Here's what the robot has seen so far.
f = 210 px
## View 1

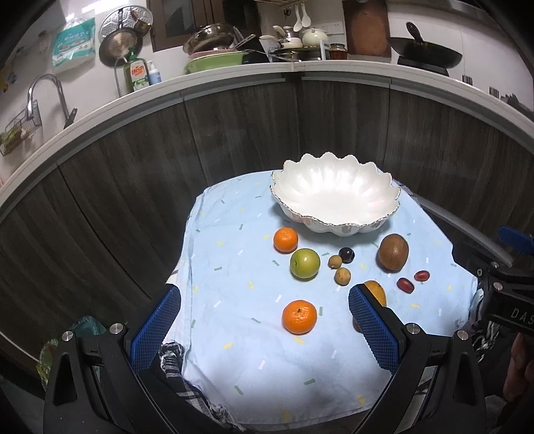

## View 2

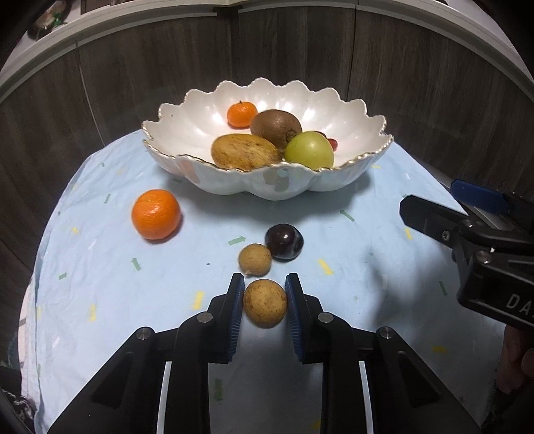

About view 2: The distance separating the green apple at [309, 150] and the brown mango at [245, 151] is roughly 2.3 in.
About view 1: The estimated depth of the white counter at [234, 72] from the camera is 18.9 in.
